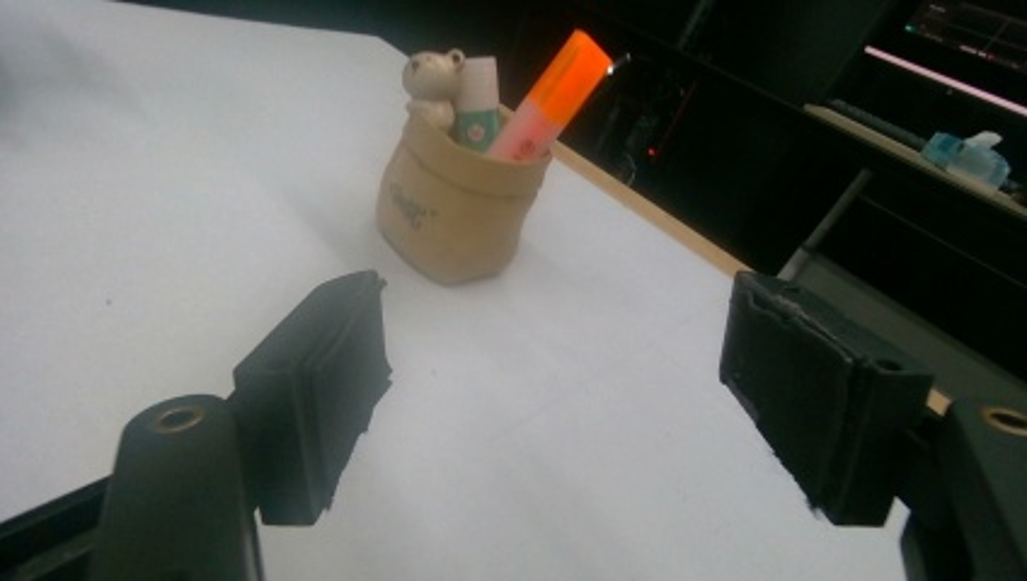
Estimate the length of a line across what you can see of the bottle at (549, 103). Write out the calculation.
Real size: about 2.3 cm
Opposite edges: (531, 89), (570, 118)
Apparent size = sqrt((570 - 531)^2 + (118 - 89)^2) = 49 px
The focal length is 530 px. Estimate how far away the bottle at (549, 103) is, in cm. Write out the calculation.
Distance = focal length * real size / apparent size = 530 * 2.3 / 49 = 24.9 cm
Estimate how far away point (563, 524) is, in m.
0.191
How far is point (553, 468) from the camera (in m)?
0.210
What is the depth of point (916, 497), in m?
0.066
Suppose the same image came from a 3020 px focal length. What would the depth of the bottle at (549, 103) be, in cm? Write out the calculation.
Distance = focal length * real size / apparent size = 3020 * 2.3 / 49 = 141.8 cm
